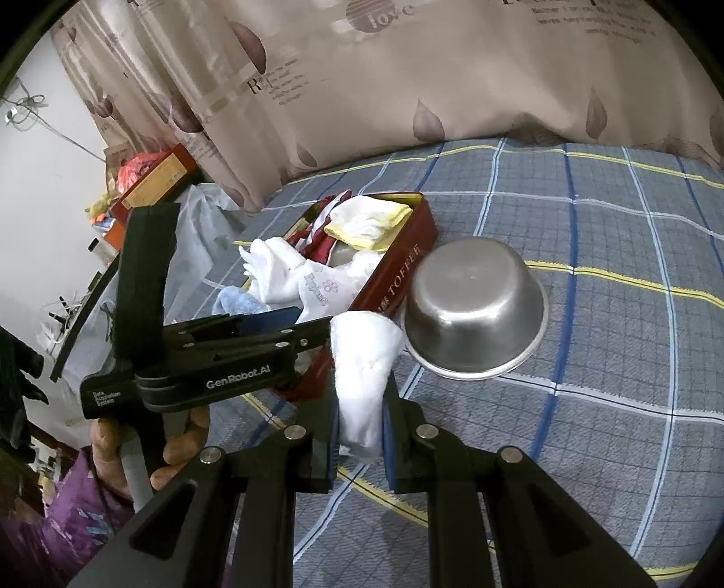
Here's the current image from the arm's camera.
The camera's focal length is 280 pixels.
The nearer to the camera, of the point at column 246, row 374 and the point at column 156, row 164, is the point at column 246, row 374.
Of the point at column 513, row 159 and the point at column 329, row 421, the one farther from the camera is the point at column 513, row 159.
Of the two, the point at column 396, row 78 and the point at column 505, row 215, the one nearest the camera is the point at column 505, row 215.
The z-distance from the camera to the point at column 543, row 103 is 25 cm.
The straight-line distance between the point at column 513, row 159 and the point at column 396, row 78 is 22 cm.
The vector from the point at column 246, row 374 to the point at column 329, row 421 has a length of 6 cm.
